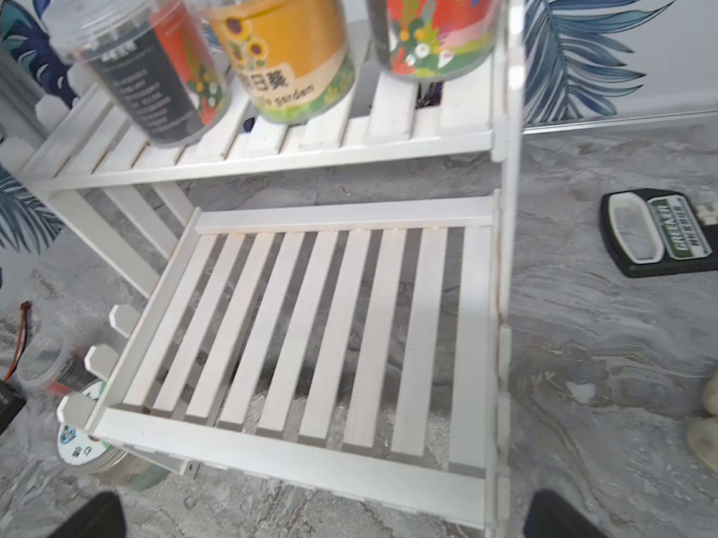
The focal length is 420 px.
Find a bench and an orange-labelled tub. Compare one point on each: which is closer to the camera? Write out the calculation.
Bench: at (656, 400), depth: about 33.8 cm
Orange-labelled tub: at (282, 43), depth: about 17.5 cm
Depths: 17.5 < 33.8
Closer: orange-labelled tub
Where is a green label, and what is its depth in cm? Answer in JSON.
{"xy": [671, 231], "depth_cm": 39.5}
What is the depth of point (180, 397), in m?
0.32
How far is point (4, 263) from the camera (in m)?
0.73
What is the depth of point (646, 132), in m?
0.48
